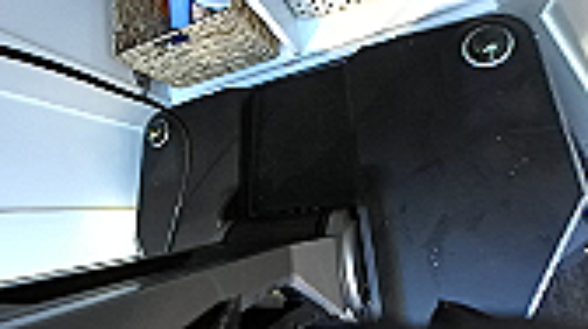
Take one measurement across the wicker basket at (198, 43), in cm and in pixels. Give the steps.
Actual size ≈ 36.3 cm
Edges: (117, 43), (278, 43)
Size in the image = 278 - 117 = 161 px
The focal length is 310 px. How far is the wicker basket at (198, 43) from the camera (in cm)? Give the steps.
Distance from the camera = focal length · actual size / size in the image = 310 · 36.3 / 161 = 69.9 cm
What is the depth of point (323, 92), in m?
0.518
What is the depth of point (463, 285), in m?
0.340
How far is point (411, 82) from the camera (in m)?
0.418
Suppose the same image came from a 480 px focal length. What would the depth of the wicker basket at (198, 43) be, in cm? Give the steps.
Distance from the camera = focal length · actual size / size in the image = 480 · 36.3 / 161 = 108.2 cm
